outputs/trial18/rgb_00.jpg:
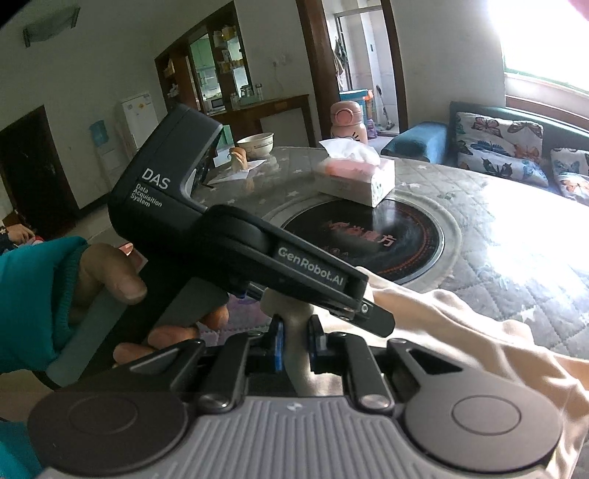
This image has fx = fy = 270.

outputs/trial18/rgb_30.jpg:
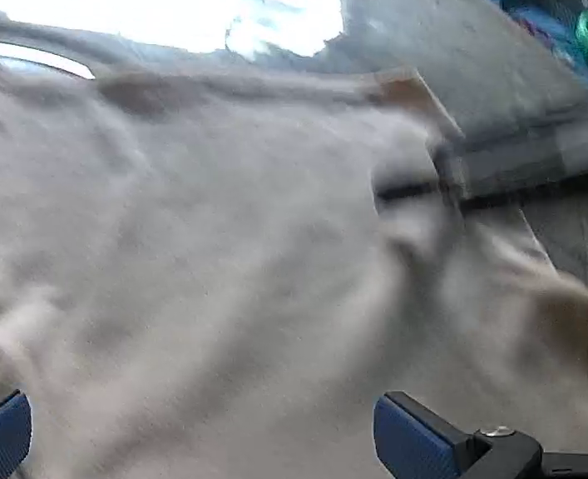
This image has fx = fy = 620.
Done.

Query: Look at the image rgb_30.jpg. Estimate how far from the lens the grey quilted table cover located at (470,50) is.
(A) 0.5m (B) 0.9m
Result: A
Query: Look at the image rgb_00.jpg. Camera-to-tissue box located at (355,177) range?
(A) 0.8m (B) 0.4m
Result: B
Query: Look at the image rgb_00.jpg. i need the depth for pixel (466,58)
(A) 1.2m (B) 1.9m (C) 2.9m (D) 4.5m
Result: A
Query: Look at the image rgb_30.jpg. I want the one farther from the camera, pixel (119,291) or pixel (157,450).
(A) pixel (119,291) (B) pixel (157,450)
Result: A
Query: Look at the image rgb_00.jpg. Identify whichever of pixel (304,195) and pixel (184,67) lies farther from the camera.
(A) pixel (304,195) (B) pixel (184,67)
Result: B
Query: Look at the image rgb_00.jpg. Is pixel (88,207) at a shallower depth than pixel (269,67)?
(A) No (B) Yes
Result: A
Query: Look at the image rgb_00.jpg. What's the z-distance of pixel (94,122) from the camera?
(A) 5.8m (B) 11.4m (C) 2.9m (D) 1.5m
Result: C
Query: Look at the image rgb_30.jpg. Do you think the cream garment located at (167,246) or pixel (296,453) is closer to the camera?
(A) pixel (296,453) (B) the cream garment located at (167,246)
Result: A
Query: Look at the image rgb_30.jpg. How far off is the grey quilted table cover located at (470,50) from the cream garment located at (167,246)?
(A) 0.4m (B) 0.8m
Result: A
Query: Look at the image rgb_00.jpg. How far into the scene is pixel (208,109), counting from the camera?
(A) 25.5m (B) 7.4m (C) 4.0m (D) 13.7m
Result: C
